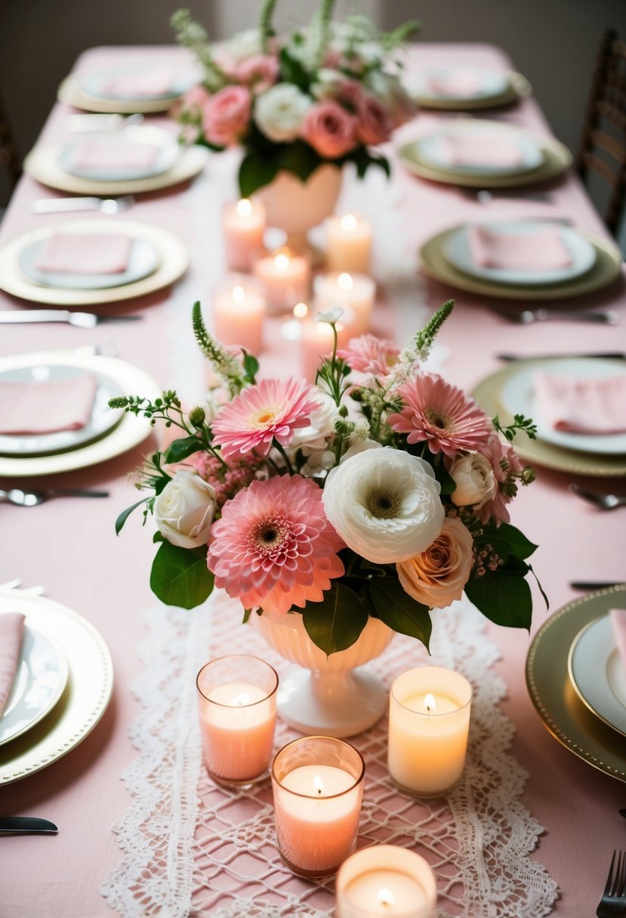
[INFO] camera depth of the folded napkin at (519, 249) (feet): 7.9
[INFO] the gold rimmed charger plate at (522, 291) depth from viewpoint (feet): 7.6
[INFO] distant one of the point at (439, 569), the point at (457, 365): point at (457, 365)
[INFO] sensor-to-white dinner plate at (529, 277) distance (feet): 7.7
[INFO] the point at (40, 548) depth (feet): 5.9
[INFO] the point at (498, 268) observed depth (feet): 7.8
